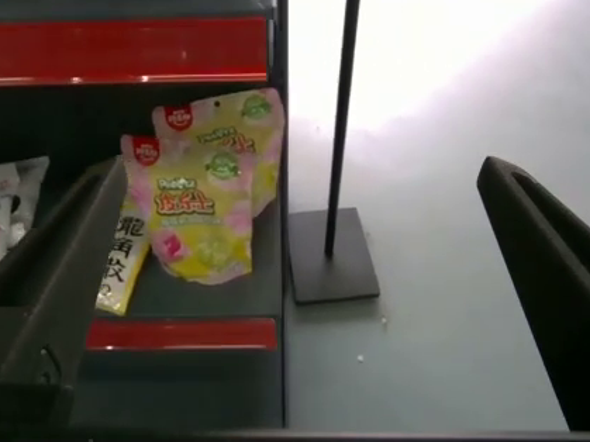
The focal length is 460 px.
Planning a pinch grasp on the pale green bag: how wide is it (centimeters)? Roughly is fine. 15 centimeters
